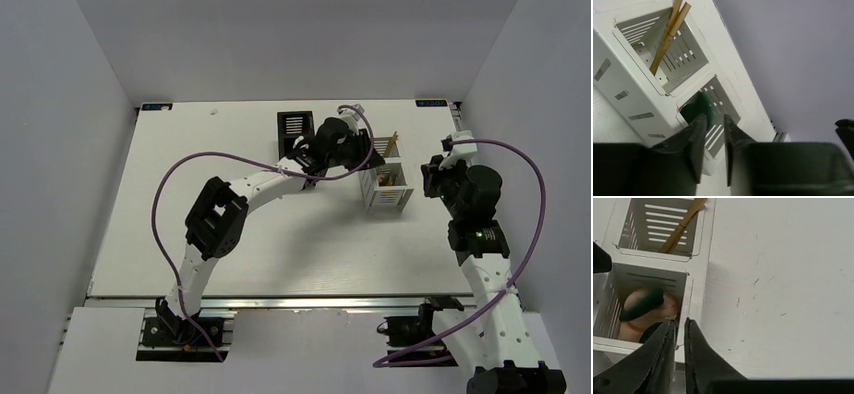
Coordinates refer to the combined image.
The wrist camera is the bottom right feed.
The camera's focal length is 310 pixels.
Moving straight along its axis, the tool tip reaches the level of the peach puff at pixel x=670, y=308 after 12.0 cm.
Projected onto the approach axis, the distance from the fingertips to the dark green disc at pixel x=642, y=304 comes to 11.2 cm.
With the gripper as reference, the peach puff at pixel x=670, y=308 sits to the left.
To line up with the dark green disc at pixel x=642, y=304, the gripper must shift left.
